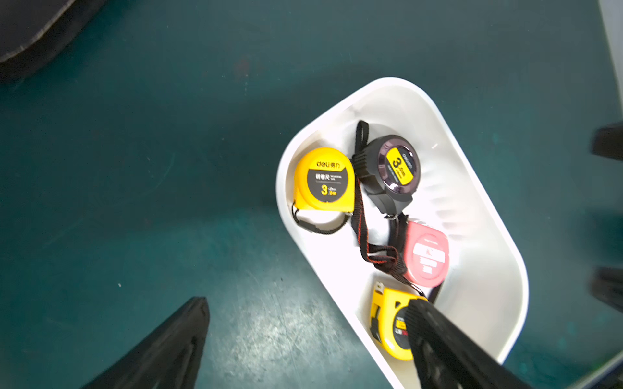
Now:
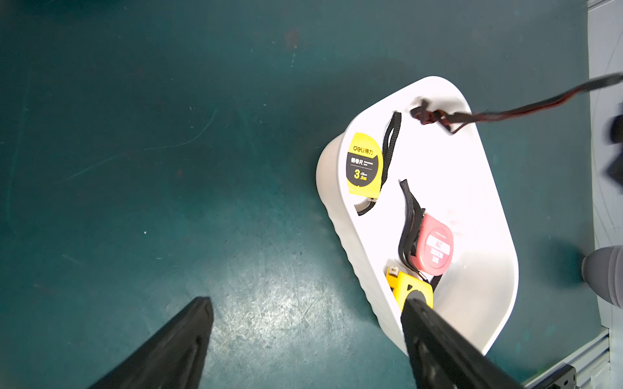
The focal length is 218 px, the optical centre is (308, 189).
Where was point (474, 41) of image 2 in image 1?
[448, 19]
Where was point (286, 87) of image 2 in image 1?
[242, 116]
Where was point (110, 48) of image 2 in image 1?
[67, 121]
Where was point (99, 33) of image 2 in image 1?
[55, 109]
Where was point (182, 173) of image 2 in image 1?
[148, 222]
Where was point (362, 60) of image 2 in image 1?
[321, 70]
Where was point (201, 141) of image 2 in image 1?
[163, 188]
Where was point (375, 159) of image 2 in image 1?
[343, 171]
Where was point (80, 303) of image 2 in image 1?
[67, 362]
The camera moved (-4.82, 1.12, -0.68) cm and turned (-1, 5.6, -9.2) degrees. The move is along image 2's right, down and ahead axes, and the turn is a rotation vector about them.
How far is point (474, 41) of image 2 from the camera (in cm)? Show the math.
In image 1: (448, 19)
Lens distortion: small, but non-square pixels can throw off triangulation
Depth ≈ 31.1 cm
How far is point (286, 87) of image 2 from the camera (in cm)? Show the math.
In image 1: (242, 116)
Lens distortion: small, but non-square pixels can throw off triangulation
Depth ≈ 19.9 cm
